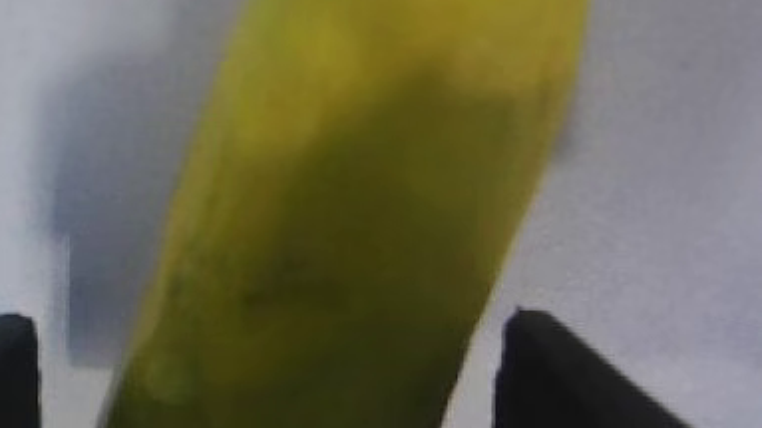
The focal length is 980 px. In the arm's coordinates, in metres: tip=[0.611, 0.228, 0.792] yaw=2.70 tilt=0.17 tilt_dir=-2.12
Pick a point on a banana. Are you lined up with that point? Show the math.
Banana: at (371, 217)
Where the gripper would land: (267, 382)
Gap right in the image ≈ 0.009 m
Gap up in the image ≈ 0.028 m
Image right, in the arm's axes = (cos(yaw), sin(yaw)) = (cos(2.70), sin(2.70)) = (-0.904, 0.427)
Image up, in the arm's axes = (-sin(yaw), cos(yaw)) = (-0.427, -0.904)
Move = gap right · image right + gap up · image up = 0.009 · (-0.904, 0.427) + 0.028 · (-0.427, -0.904) = (-0.020, -0.021) m
Target = tip + move = (0.611, 0.228) + (-0.020, -0.021) = (0.591, 0.207) m
Length of the move = √((-0.020)² + (-0.021)²) = 0.029 m
Lined up (within 0.02 m)? 0.029 ≥ 0.02, so no
